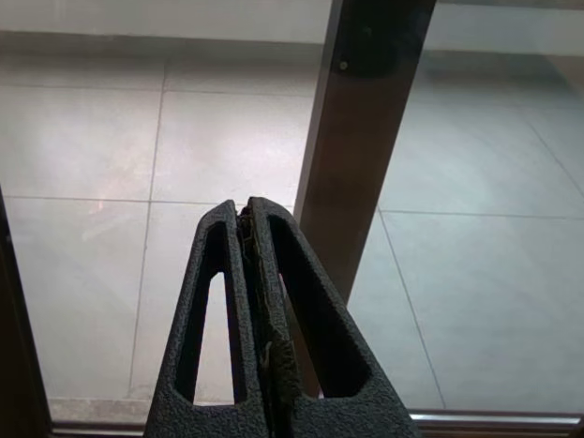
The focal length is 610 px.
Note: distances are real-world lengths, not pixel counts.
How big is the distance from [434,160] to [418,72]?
0.338 ft

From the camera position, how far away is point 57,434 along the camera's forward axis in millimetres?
892

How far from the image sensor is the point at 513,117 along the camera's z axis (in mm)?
592

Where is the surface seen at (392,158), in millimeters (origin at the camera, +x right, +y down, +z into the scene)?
(94, -60, 620)

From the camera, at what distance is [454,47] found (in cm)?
54.0

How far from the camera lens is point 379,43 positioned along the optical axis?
1.749 feet

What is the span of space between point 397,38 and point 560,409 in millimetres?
681

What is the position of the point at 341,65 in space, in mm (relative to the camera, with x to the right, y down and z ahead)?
(39, -134, 546)

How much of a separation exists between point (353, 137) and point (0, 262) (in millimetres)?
410

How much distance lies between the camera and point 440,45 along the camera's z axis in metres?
0.539

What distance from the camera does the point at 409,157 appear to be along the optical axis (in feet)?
2.030

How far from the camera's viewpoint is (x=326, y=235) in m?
0.684

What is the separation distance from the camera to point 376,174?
62.9 centimetres

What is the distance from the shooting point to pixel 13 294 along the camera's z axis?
26.90 inches

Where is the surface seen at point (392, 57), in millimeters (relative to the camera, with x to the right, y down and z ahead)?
(82, -138, 542)
